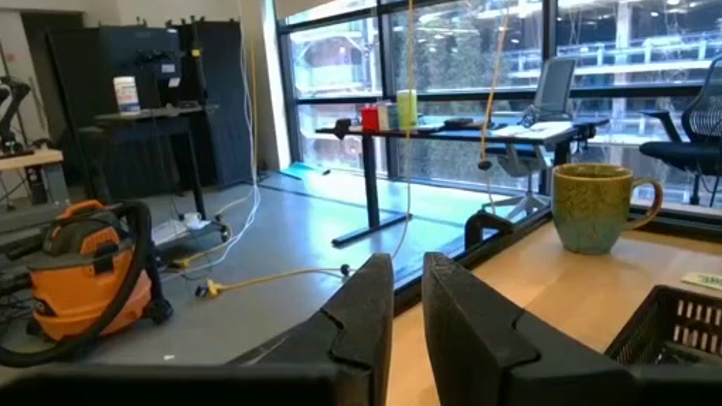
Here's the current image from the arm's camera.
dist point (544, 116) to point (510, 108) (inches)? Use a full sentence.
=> A straight line from point (544, 116) to point (510, 108) would be 25.3 in long.
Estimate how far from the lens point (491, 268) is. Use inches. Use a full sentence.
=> The camera is separated from point (491, 268) by 24.8 in.
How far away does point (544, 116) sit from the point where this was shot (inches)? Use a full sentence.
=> Point (544, 116) has a depth from the camera of 106.3 in.
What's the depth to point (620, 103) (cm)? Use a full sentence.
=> Point (620, 103) has a depth from the camera of 284.0 cm.
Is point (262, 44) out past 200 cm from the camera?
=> yes
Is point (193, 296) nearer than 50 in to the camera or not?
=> no
